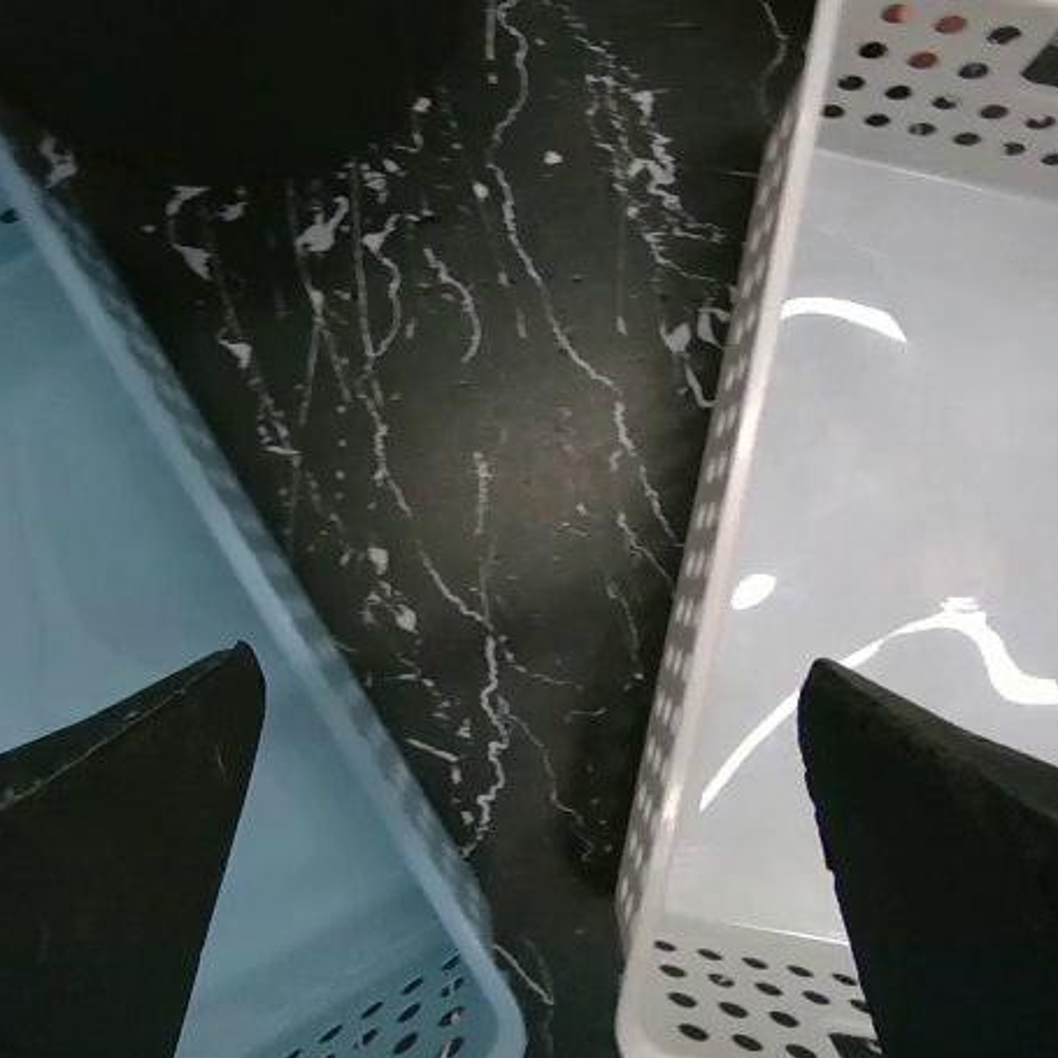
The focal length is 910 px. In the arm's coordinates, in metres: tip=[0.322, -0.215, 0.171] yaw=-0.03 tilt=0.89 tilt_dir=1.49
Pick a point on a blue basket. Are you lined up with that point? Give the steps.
Blue basket: pixel (38, 540)
Where the gripper would land if lowered straight down: (507, 629)
Offset right in the picture ≈ -0.154 m
Offset up in the picture ≈ 0.028 m
Picture right, in the arm's axes = (cos(yaw), sin(yaw)) = (cos(-0.03), sin(-0.03)) = (1.000, -0.030)
Picture up, in the arm's axes = (-sin(yaw), cos(yaw)) = (0.030, 1.000)
Move = offset right × picture right + offset up × picture up = -0.154 × (1.000, -0.030) + 0.028 × (0.030, 1.000) = (-0.153, 0.033) m
Goal = tip + move = (0.322, -0.215) + (-0.153, 0.033) = (0.169, -0.182) m
Distance to move = √((-0.153)² + 0.033²) = 0.157 m
Lined up (within 0.02 m)? 0.157 ≥ 0.02, so no
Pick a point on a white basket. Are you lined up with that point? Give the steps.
White basket: pixel (996, 487)
Where the gripper would land if lowered straight down: (507, 629)
Offset right in the picture ≈ 0.167 m
Offset up in the picture ≈ 0.049 m
Picture right, in the arm's axes = (cos(yaw), sin(yaw)) = (cos(-0.03), sin(-0.03)) = (1.000, -0.030)
Picture up, in the arm's axes = (-sin(yaw), cos(yaw)) = (0.030, 1.000)
Move = offset right × picture right + offset up × picture up = 0.167 × (1.000, -0.030) + 0.049 × (0.030, 1.000) = (0.168, 0.044) m
Goal = tip + move = (0.322, -0.215) + (0.168, 0.044) = (0.490, -0.171) m
Distance to move = √(0.168² + 0.044²) = 0.174 m
Lined up (within 0.02 m)? 0.174 ≥ 0.02, so no
